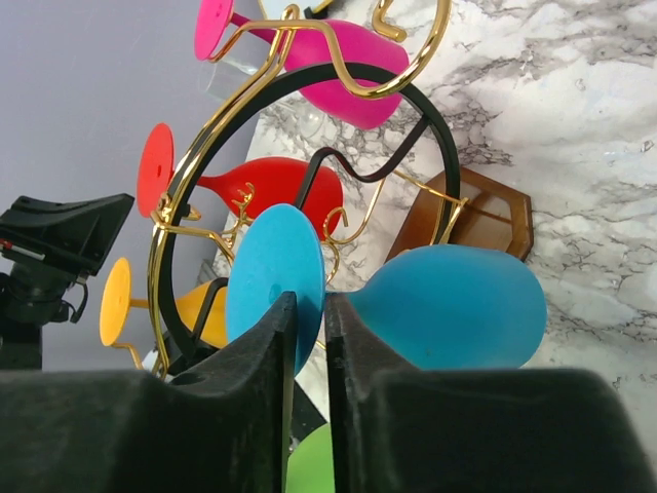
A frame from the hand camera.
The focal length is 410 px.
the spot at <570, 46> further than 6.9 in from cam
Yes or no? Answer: Yes
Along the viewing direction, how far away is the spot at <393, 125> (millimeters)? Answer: The camera is 506 mm from the spot at <393, 125>.
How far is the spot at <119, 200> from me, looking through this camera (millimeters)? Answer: Looks like 423 mm.
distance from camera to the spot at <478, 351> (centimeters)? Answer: About 20.3 cm from the camera.
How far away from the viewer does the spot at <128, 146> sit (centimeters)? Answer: It's roughly 72.5 cm from the lens.
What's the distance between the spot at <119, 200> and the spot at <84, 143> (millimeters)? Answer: Somewhere around 355 mm.
